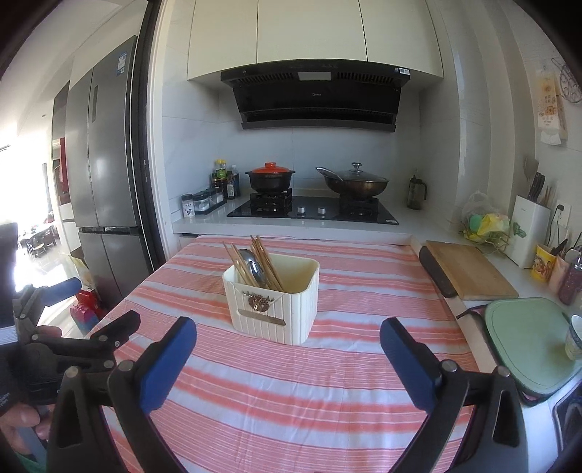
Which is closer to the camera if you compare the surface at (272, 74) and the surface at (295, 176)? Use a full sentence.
Of the surface at (272, 74) and the surface at (295, 176), the shallower in depth is the surface at (272, 74).
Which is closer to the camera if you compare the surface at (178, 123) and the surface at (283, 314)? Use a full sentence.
Of the surface at (178, 123) and the surface at (283, 314), the shallower in depth is the surface at (283, 314).
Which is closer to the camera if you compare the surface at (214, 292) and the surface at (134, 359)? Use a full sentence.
Of the surface at (214, 292) and the surface at (134, 359), the shallower in depth is the surface at (134, 359).
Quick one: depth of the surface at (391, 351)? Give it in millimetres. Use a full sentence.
The depth of the surface at (391, 351) is 102 millimeters.
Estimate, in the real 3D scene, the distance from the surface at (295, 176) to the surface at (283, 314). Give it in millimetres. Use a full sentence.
The surface at (295, 176) and the surface at (283, 314) are 1105 millimeters apart.
